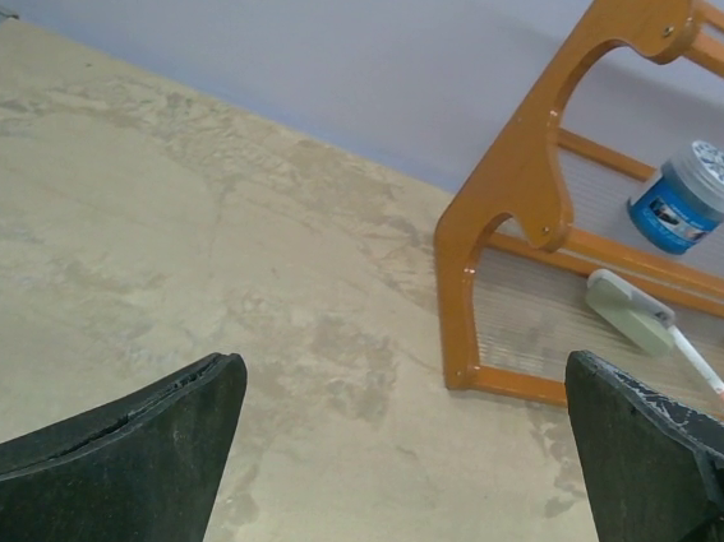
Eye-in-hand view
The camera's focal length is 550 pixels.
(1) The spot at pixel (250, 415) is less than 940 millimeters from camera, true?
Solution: Yes
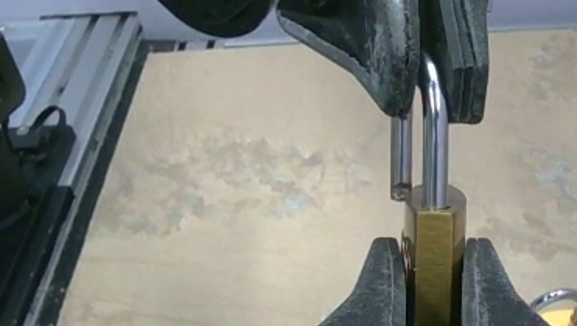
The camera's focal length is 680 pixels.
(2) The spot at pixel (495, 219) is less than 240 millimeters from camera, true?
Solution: No
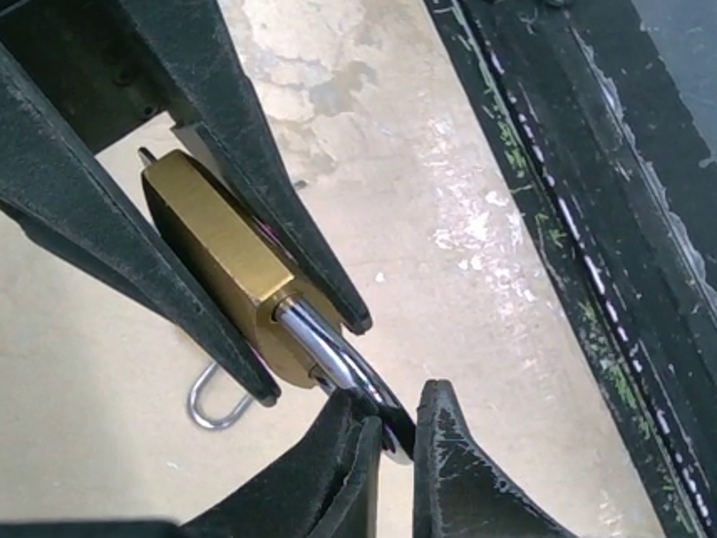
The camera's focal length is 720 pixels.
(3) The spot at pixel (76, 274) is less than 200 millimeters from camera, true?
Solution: No
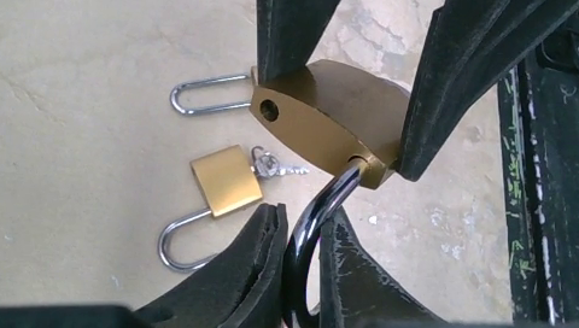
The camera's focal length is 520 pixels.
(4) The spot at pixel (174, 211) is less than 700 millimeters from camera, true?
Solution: Yes
